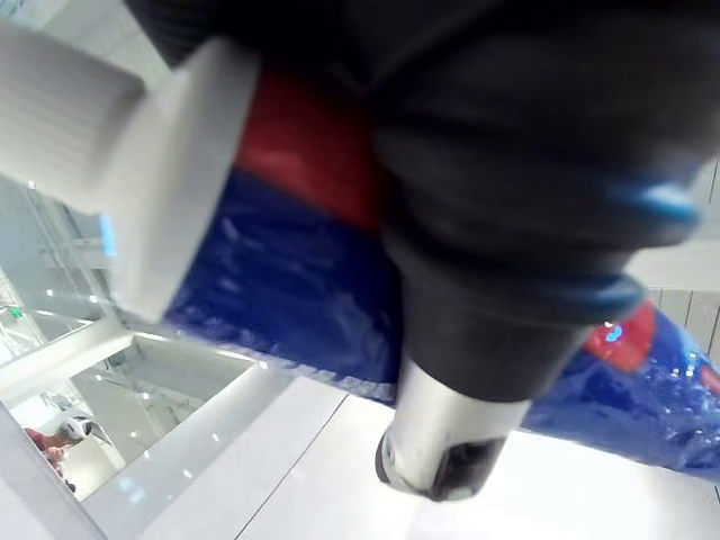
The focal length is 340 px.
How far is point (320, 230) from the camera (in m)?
0.066
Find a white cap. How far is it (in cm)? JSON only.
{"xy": [65, 101], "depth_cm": 5.4}
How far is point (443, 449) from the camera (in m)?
0.081
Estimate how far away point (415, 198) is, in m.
0.058
